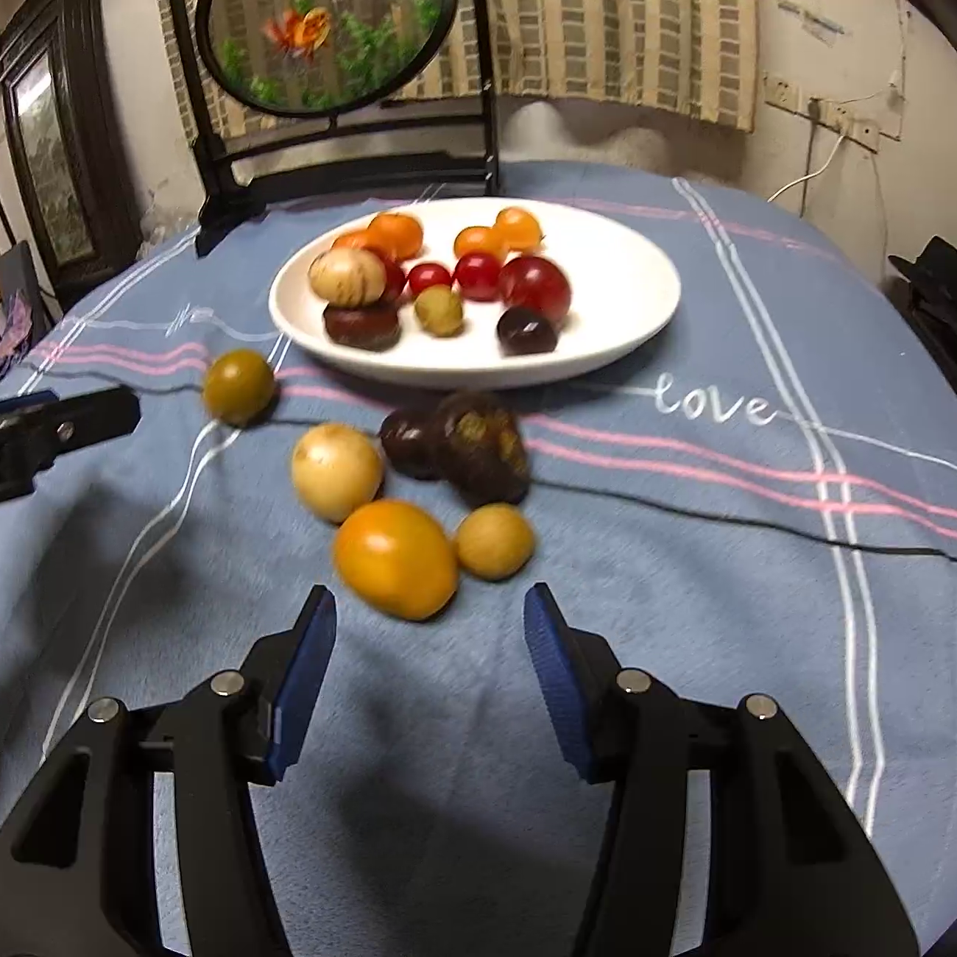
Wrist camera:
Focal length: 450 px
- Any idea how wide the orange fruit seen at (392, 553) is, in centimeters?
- about 4.2 centimeters
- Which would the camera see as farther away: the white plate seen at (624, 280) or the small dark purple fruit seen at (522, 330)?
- the white plate
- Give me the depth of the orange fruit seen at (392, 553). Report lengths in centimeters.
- about 13.7 centimeters
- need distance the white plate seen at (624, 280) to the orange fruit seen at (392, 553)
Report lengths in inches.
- about 9.5 inches
